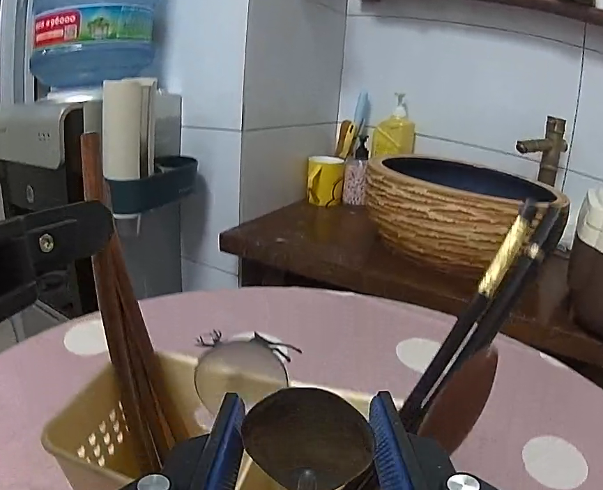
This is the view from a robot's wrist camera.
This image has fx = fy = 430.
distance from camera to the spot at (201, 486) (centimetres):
7.5
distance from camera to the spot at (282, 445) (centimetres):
11.3
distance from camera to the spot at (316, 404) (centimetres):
11.5
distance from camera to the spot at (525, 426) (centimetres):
34.2
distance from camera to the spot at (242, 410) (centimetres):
11.4
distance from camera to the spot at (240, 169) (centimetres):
80.5
